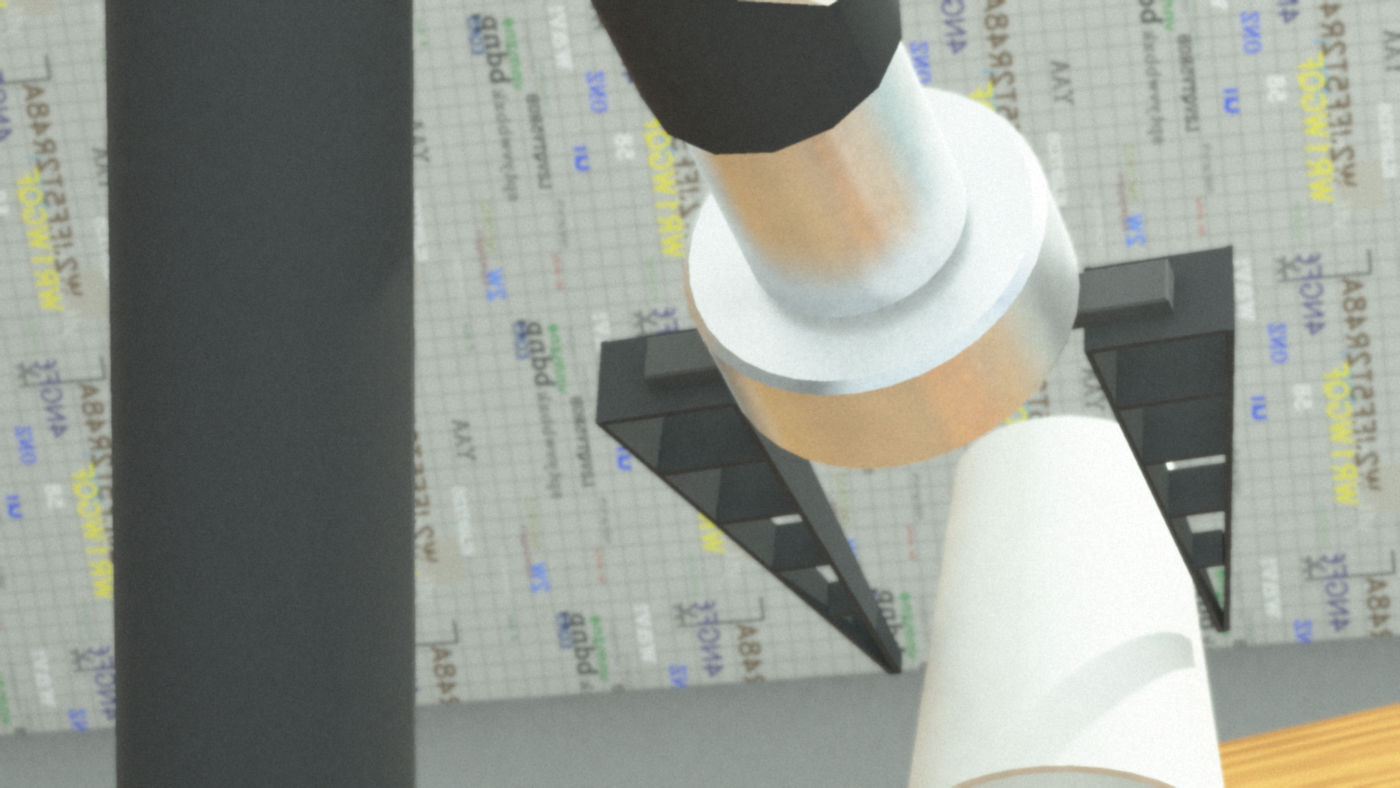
Can you tell how far point 1188,594 is from the camera? Don't use digits. one thousand twenty-four millimetres
is the camera less than 9000 millimetres away from point 1354,609 yep
How far does the camera sit from point 333,710? Don't use digits. seven hundred seventy millimetres
Give the depth of point 60,607 relative to the camera. Don't use digits. three thousand eight hundred fifty-seven millimetres
